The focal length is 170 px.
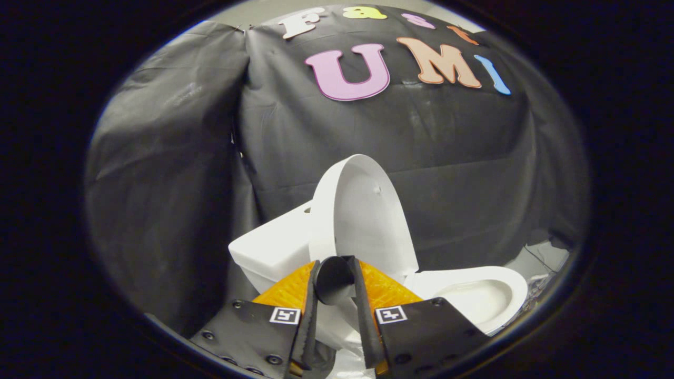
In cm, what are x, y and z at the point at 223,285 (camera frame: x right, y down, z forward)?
(-29.6, 25.6, 30.1)

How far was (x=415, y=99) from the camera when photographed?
1.559ft

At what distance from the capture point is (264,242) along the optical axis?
0.563 ft

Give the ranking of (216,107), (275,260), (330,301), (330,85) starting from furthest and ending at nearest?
(330,85) → (216,107) → (275,260) → (330,301)

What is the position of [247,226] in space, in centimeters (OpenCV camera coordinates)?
(-27.4, 10.0, 44.8)

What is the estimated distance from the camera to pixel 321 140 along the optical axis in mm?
559

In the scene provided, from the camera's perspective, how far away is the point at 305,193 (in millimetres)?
596

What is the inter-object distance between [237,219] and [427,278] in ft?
1.850

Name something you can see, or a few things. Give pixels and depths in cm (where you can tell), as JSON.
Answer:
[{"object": "toilet seat", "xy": [474, 294]}, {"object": "square black-and-white marker", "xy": [285, 315], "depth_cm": 5.9}, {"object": "black cloth", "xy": [174, 173]}, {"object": "white toilet", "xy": [274, 252], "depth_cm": 14.5}, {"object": "toilet lid", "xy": [364, 216]}]

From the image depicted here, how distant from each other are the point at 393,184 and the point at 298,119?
0.429 metres

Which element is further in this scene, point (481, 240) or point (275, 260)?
point (481, 240)

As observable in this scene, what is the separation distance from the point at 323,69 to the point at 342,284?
722mm

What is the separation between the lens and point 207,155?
1.184 ft

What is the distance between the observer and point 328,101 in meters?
0.521

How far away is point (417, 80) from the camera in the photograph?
43.9cm

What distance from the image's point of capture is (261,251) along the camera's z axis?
0.150 meters

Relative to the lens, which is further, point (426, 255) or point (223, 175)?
point (426, 255)

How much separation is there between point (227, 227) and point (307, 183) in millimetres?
315
